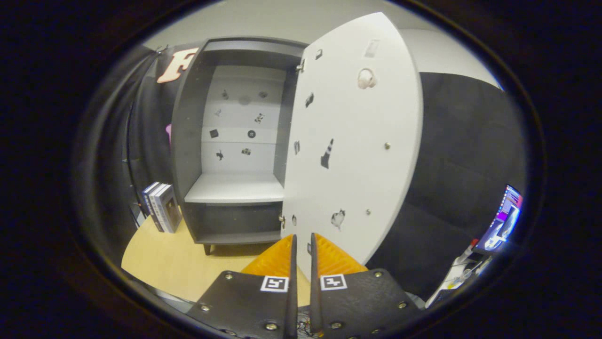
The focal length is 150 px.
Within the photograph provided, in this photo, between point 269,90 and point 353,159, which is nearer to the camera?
point 353,159

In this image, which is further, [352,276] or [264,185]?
[264,185]

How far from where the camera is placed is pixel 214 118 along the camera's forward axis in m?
0.567

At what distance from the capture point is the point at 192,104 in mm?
375

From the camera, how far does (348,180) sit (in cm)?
24.0

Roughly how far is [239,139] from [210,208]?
16.90 inches

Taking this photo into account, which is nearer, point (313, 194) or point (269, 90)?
point (313, 194)

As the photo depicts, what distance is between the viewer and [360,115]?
207 millimetres

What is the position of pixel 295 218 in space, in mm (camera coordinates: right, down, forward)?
(-23, 139, 427)

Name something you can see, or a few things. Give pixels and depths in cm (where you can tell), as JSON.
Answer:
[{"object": "lit monitor", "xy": [501, 221]}, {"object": "white door", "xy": [358, 156], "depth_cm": 21.8}, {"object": "grey cabinet", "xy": [188, 141], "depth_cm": 41.9}, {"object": "wooden table", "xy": [173, 263]}]

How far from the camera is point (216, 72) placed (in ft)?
1.565

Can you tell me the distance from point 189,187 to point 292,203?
38.2 centimetres

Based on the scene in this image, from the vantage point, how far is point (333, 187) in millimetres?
274

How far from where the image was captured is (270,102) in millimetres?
648

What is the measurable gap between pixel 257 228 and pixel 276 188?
229mm

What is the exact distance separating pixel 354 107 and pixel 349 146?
75mm

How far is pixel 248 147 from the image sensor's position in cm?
68.2

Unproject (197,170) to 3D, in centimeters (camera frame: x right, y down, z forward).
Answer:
(-45.1, -2.5, 54.3)
